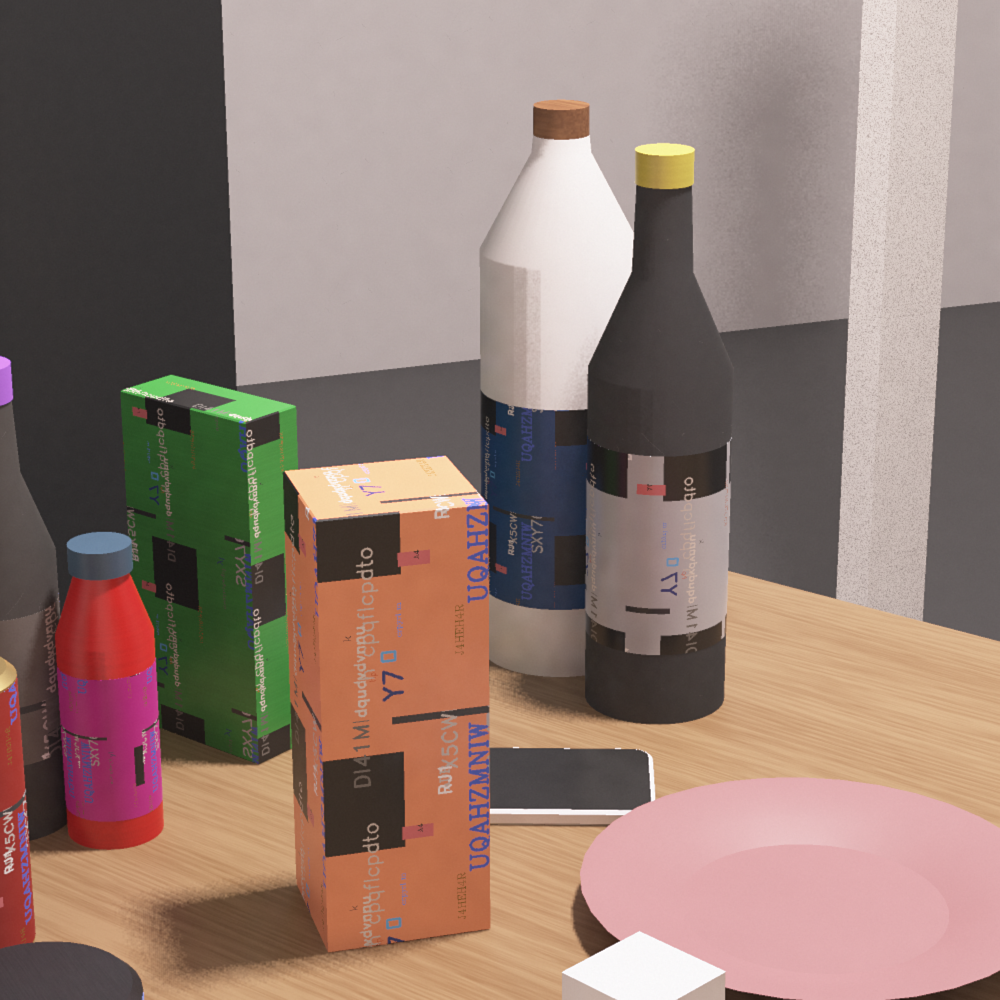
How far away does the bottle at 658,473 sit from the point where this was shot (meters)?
I'd say 1.28 m.
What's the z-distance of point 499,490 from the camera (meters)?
Depth: 1.37 m.
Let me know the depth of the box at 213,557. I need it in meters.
Its depth is about 1.27 m.
